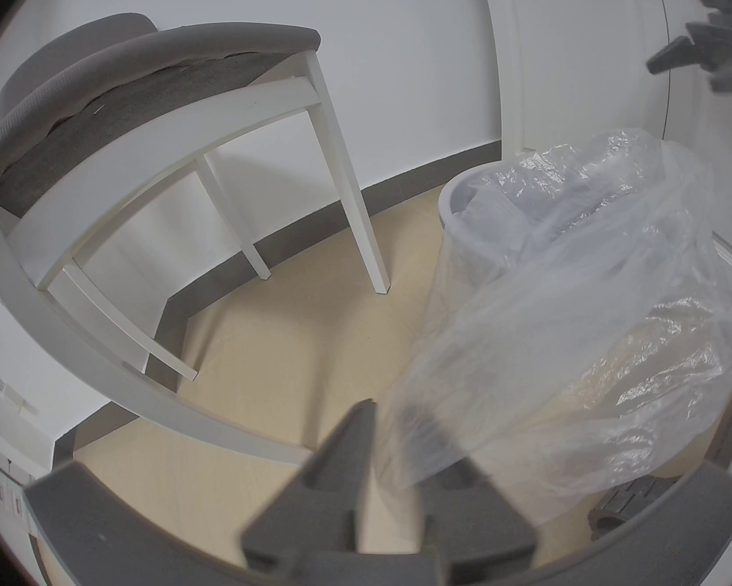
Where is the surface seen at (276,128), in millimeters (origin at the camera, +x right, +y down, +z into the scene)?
(-227, -399, 473)

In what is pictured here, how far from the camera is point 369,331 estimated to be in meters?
0.421

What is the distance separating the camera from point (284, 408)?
364mm

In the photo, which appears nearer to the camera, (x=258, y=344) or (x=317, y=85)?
(x=317, y=85)

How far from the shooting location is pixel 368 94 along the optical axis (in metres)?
0.494

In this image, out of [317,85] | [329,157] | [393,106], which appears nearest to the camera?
[317,85]

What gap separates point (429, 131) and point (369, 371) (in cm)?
71.4

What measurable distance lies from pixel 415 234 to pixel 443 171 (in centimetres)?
33.2

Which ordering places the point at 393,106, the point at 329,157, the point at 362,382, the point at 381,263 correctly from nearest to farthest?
1. the point at 329,157
2. the point at 362,382
3. the point at 381,263
4. the point at 393,106

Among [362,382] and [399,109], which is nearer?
[362,382]

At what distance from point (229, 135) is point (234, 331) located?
495 millimetres

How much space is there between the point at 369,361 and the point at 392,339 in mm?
56

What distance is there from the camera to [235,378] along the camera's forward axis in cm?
43.6

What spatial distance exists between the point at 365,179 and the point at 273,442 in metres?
0.664

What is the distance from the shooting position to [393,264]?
0.530 m

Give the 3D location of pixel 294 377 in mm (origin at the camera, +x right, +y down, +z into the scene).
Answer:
(-132, 153, 400)

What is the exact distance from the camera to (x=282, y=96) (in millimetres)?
183

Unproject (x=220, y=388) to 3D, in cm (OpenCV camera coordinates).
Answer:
(-31.3, 20.3, 42.9)

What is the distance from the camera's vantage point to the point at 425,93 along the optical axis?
0.534 meters

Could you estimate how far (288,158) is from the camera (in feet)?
1.731

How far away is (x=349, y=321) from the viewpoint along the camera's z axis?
44.9cm

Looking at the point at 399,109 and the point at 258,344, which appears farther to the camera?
the point at 399,109

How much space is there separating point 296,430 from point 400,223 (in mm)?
561
